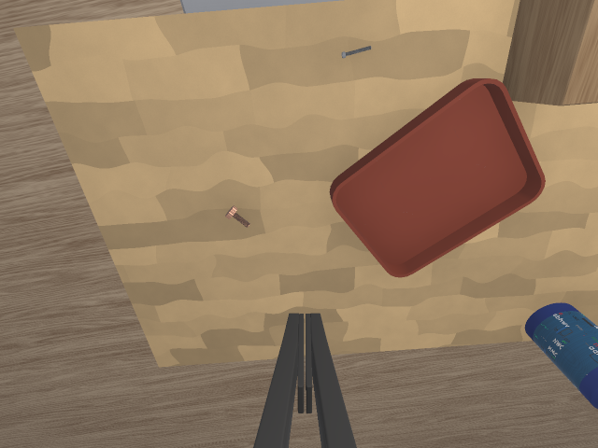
**Question:** I want to know how far the tray located at (440, 178) is from the bolt located at (236, 217).
**Answer:** roughly 21.0 cm

**Question:** What's the camera-distance offset of point (251, 427) beyond the tray located at (440, 178)?
**Answer:** roughly 167.1 cm

**Question:** How far is the block located at (554, 53) from where the picture was taken?
**Answer:** roughly 20.5 cm

**Question:** Does the bolt located at (236, 217) fall at a range of less than 10 cm from the camera? Answer yes or no.
**Answer:** no

**Question:** I need the actual distance from point (54, 209) to the block located at (554, 53), not the on-screen one.
**Answer:** roughly 157.9 cm

**Question:** What's the distance to point (537, 181) from the camera position?
**Answer:** roughly 28.2 cm

**Question:** Could you figure out which of point (54, 209) and point (401, 244) is farther away?
**Answer:** point (54, 209)

